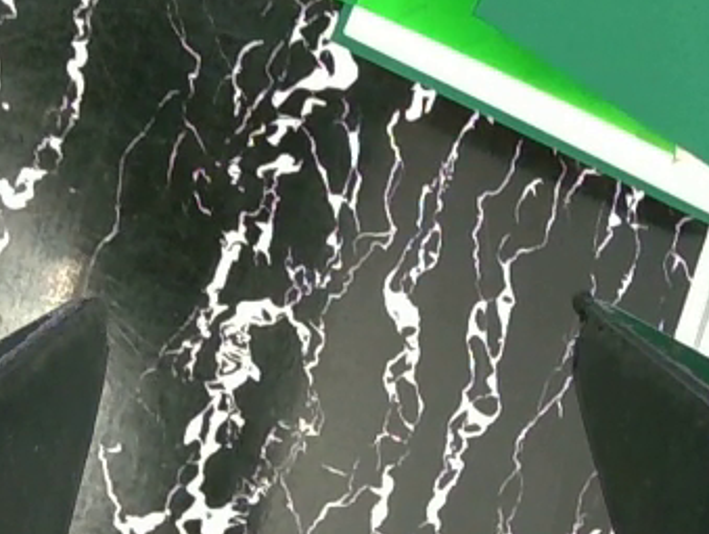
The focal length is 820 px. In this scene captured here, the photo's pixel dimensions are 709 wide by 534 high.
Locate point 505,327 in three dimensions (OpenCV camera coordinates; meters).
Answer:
(0.087, 0.034, 0.478)

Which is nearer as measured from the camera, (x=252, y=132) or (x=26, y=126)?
(x=26, y=126)

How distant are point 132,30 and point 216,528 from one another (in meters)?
0.262

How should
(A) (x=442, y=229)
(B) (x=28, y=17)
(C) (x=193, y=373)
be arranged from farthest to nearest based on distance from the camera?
(A) (x=442, y=229) → (C) (x=193, y=373) → (B) (x=28, y=17)

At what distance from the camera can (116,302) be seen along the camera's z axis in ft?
1.353

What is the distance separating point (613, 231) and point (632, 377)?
0.389 meters

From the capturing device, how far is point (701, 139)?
37.9cm

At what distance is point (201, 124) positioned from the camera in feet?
1.355

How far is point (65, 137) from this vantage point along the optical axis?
1.295 feet

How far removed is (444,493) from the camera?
480 millimetres

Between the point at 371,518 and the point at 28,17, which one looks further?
the point at 371,518

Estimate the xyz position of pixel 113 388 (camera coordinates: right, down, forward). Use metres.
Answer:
(-0.122, 0.061, 0.418)

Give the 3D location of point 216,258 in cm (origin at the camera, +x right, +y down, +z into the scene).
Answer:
(-7.2, -0.5, 42.4)

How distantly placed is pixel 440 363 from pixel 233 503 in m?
0.136

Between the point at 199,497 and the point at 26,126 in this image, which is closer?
the point at 26,126

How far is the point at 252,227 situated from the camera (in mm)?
427

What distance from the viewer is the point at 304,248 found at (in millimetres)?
437

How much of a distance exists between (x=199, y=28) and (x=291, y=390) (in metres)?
0.196

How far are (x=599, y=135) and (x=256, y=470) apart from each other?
0.269 meters

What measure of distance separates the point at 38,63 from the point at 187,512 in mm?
240

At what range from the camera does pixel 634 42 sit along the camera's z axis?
1.145 feet

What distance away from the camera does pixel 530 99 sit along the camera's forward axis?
45.8 centimetres

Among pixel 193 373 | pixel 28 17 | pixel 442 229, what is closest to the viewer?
pixel 28 17
